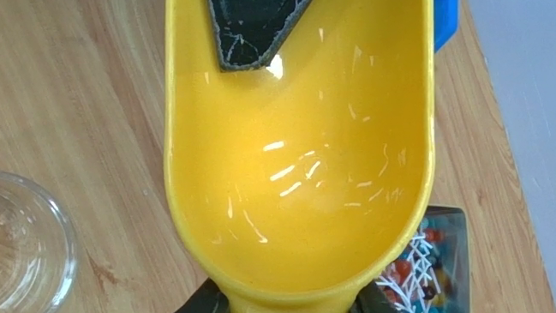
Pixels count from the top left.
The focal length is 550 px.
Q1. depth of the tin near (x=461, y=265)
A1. around 51.7cm

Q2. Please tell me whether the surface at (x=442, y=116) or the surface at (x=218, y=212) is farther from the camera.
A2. the surface at (x=442, y=116)

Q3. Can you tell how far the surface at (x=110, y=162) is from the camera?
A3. around 35.6cm

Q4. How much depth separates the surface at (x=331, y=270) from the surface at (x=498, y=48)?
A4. around 51.6cm

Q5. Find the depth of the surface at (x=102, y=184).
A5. around 35.1cm

